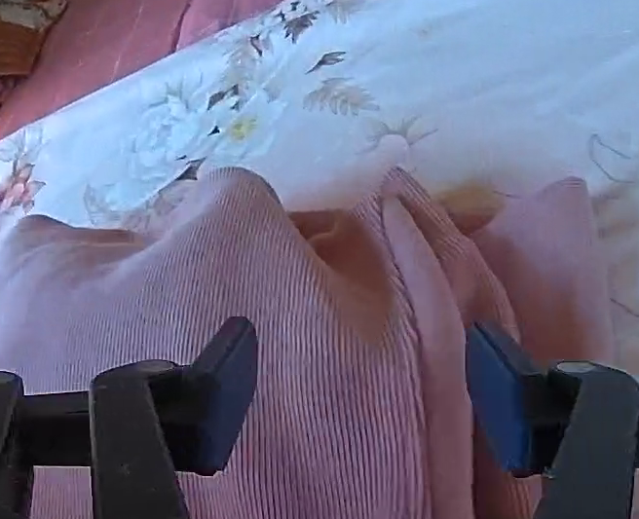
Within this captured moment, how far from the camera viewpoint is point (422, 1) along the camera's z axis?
39.7 cm

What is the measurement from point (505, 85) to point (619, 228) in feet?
0.350

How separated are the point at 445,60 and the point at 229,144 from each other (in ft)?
0.418

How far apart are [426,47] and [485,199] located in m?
0.123

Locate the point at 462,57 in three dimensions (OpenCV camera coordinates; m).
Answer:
(0.071, -0.099, 0.347)

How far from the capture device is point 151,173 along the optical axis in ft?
1.371

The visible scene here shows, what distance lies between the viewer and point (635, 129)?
0.264 meters

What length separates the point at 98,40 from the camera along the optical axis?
5.299 ft

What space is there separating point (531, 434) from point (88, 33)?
1.819m

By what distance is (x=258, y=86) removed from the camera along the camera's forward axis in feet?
1.390

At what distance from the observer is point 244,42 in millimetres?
463

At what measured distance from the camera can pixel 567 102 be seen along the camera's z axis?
0.955ft

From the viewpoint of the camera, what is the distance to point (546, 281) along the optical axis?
0.221 meters

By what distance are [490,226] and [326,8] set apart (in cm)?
25.3

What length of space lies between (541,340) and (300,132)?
200mm

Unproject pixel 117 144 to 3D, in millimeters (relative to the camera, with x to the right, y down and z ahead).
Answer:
(-133, -73, 461)

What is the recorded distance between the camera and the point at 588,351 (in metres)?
0.208

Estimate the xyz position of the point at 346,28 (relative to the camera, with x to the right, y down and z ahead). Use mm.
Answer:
(15, -136, 416)
